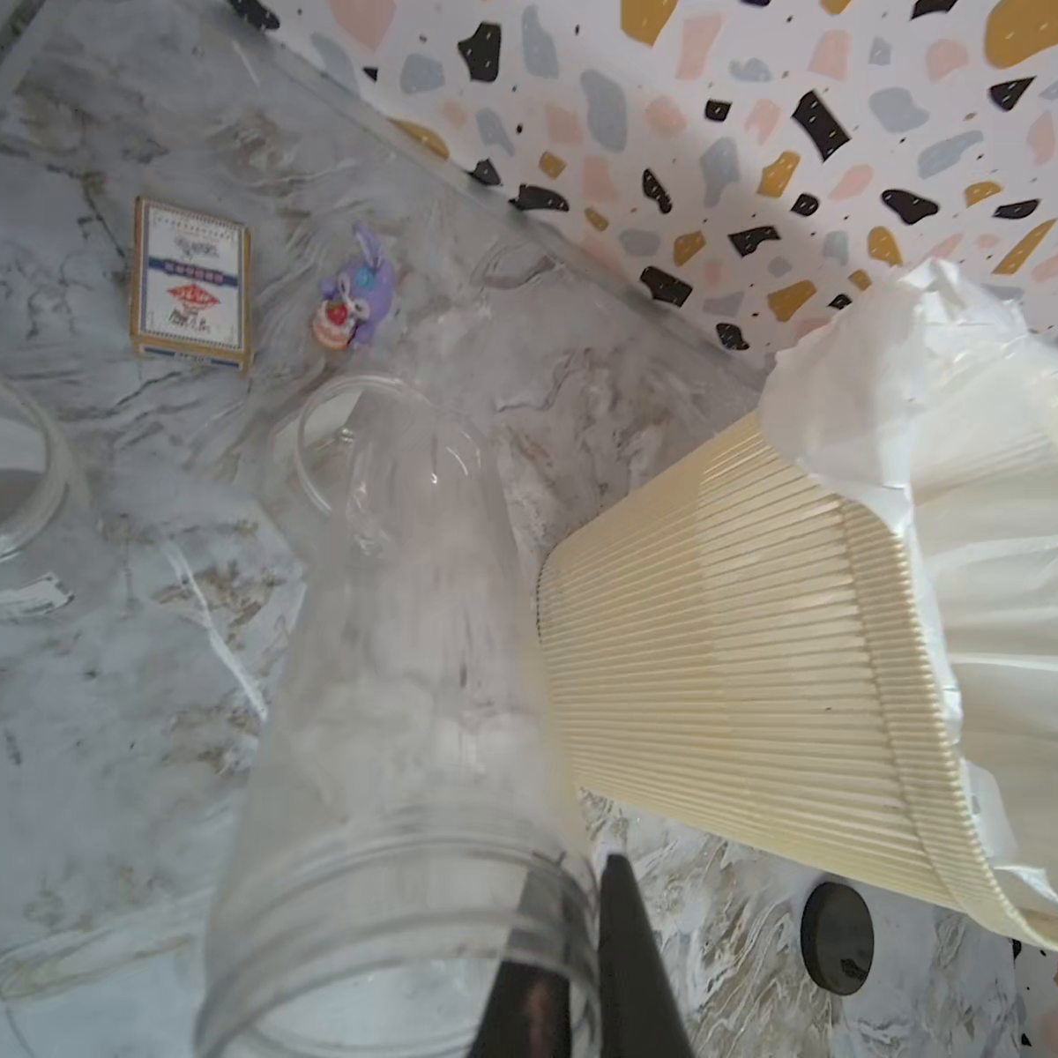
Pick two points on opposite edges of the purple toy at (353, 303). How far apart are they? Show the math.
True size ~ 7.4 cm
Edge pixels: (326, 348), (383, 254)
Apparent size = sqrt((383 - 326)**2 + (348 - 254)**2) = 110 px
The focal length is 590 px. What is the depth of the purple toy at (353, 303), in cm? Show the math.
Depth = focal length * true size / apparent size = 590 * 7.4 / 110 = 39.7 cm
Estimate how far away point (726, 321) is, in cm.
63.5
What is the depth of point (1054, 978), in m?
0.711
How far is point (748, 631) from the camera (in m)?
0.267
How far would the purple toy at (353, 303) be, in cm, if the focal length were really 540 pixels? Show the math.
Depth = focal length * true size / apparent size = 540 * 7.4 / 110 = 36.3 cm
